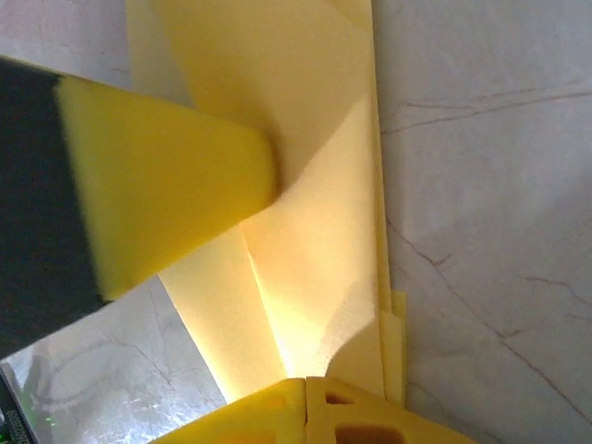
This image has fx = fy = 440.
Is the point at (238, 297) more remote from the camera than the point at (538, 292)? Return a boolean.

True

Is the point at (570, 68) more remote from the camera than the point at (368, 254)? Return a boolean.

False

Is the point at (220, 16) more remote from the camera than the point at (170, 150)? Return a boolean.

True

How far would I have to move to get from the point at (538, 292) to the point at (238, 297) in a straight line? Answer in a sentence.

They're about 6.9 centimetres apart.

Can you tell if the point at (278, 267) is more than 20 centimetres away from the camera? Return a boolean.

False

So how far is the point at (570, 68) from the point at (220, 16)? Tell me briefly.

Straight line: 7.3 centimetres.

